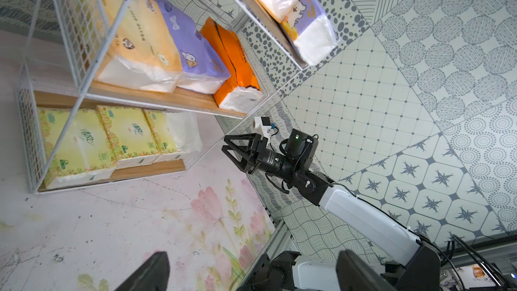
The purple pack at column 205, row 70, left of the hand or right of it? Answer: Left, that's it.
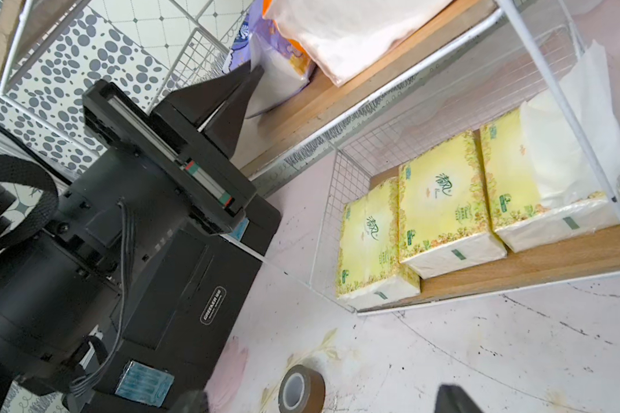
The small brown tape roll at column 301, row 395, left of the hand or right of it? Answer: Left, that's it.
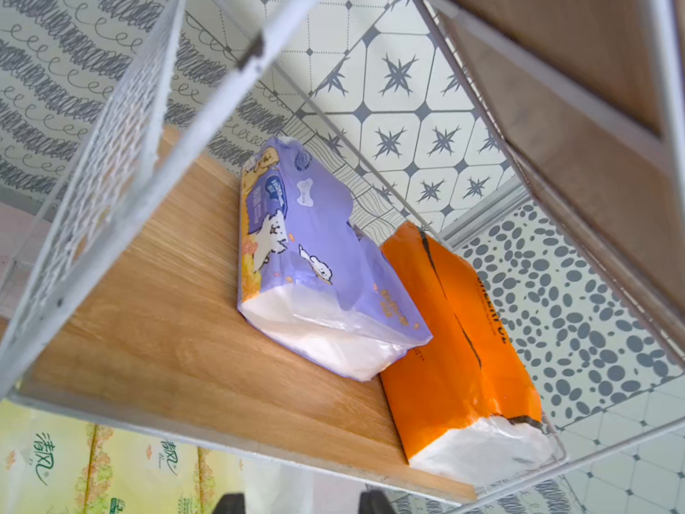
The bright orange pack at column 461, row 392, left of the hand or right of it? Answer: Right, that's it.
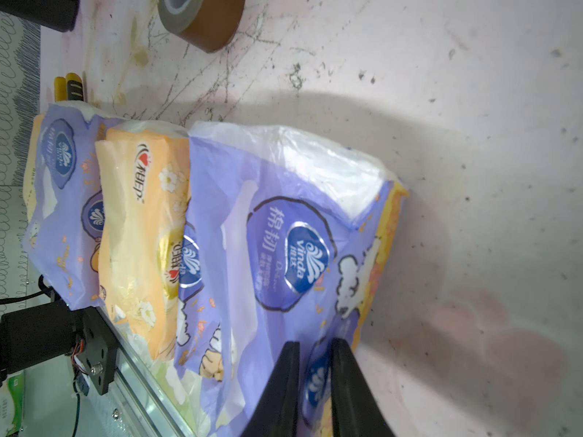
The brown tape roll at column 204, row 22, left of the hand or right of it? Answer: Left, that's it.
